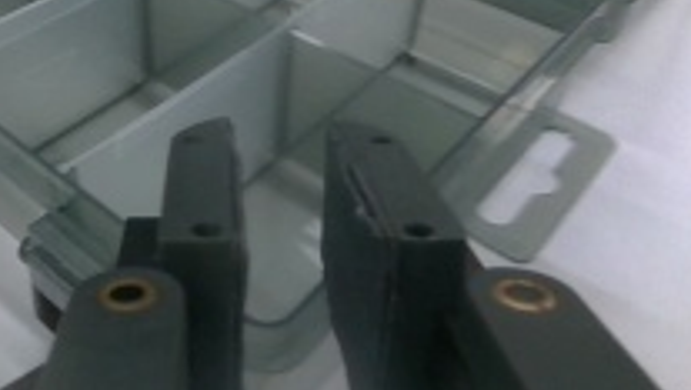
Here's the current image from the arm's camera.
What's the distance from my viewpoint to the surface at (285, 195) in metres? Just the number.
0.176
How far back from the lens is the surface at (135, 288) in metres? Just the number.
0.068
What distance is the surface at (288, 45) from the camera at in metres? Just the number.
0.161
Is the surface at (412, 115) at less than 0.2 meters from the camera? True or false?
true
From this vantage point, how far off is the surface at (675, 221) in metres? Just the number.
0.188
